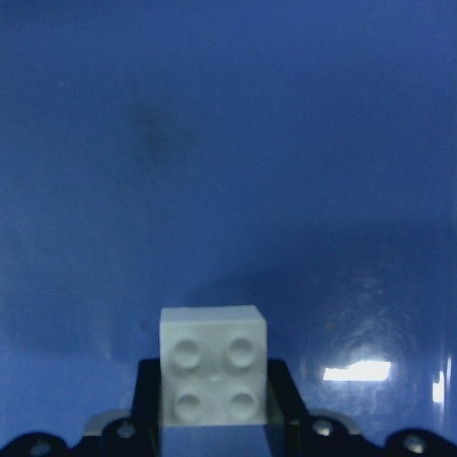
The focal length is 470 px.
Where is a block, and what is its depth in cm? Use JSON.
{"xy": [212, 346], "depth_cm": 14.5}
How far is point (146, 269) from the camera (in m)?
0.17
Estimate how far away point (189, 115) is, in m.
0.17
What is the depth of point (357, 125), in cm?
16.5
